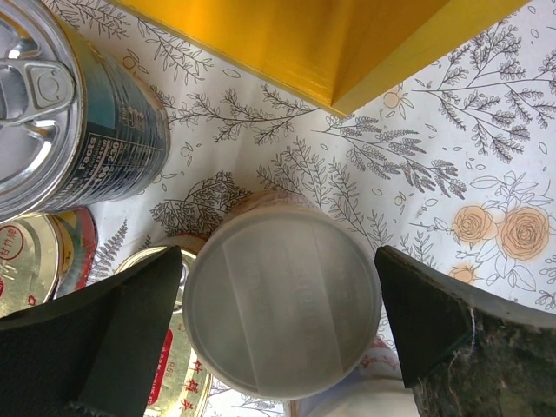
Relative to pixel <442, 399>, how far back does pixel <505, 290> sit?
(a) 15.6 centimetres
(b) 24.2 centimetres
Answer: a
How far away does pixel <101, 350> sit from the point where this was shot?
(a) 16.7 centimetres
(b) 8.3 centimetres
Answer: b
What is the direct line distance between pixel <469, 401> and pixel <505, 290>?
(a) 10.3 centimetres
(b) 20.7 centimetres
(c) 5.1 centimetres
Answer: b
how much further is the white-lidded can at <283, 300> than pixel <469, 401> from the cam
(a) 3.3 centimetres
(b) 1.7 centimetres
Answer: a
Camera distance of pixel <264, 150>?
(a) 9.6 centimetres
(b) 22.3 centimetres
(c) 6.3 centimetres
(d) 14.6 centimetres
Answer: b
For the log: distance between the white-lidded can at <283, 300> and pixel <63, 116>?
(a) 15.9 centimetres
(b) 9.4 centimetres
Answer: b
Compared with pixel <503, 343>, is pixel <63, 116> closer to the camera?
(a) No
(b) Yes
Answer: a
